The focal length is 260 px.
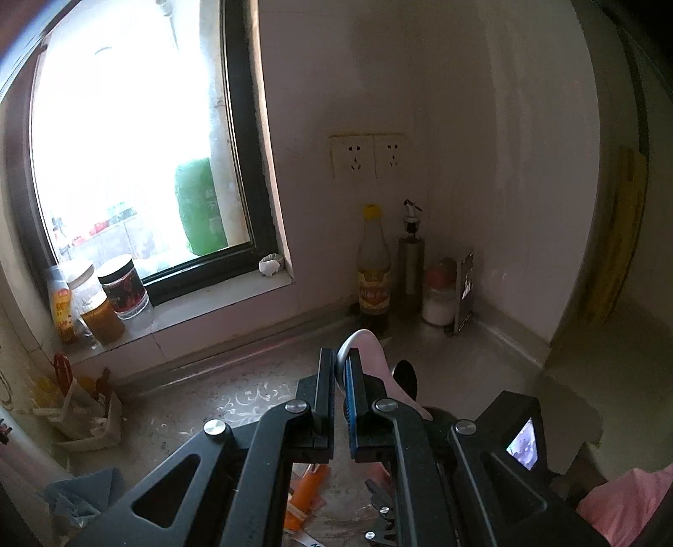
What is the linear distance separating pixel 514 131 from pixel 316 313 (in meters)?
0.523

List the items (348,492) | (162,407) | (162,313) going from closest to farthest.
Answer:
1. (348,492)
2. (162,407)
3. (162,313)

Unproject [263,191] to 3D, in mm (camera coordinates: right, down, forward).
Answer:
(-140, -189, 467)

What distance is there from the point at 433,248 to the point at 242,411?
20.63 inches

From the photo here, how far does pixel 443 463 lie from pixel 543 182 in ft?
1.439

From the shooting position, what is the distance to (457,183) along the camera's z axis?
45.0 cm

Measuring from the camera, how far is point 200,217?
1.813 ft

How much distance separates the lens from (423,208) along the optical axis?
1.746 feet

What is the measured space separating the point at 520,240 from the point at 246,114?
551 mm

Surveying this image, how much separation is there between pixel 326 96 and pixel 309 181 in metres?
0.157

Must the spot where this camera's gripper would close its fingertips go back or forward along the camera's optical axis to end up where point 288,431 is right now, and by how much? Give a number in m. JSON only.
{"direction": "back", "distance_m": 0.062}

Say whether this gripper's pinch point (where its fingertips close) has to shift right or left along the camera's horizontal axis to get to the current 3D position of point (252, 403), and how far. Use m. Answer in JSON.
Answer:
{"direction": "left", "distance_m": 0.142}

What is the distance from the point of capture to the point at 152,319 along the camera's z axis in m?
0.410

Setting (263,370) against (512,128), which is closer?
(512,128)

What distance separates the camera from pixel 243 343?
0.481 metres

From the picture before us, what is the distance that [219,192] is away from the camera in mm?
555

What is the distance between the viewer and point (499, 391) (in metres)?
0.354

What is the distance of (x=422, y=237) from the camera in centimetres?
56.4

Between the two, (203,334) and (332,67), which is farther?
(203,334)

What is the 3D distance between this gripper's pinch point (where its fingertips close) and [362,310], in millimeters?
406

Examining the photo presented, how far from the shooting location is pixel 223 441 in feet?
0.199

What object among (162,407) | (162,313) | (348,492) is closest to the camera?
(348,492)

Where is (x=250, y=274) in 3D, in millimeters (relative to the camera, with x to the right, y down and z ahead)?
(-178, -29, 524)

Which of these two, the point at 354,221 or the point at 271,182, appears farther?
the point at 354,221

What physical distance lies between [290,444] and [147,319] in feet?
1.577

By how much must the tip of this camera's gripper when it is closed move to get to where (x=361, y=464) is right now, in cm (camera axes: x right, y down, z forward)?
(3.7, 20.8, 16.3)

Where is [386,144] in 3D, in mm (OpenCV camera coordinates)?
(98, -274, 431)
